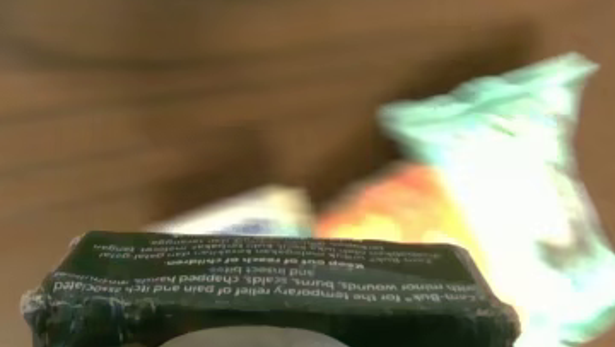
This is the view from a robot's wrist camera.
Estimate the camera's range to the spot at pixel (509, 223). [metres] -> 0.23 m
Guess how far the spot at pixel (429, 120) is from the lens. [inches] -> 9 in
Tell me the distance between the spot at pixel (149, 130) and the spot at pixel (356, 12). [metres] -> 0.11 m
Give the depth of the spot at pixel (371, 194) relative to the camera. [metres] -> 0.22 m
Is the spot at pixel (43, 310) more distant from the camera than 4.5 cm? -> yep
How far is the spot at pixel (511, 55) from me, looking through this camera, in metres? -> 0.28 m
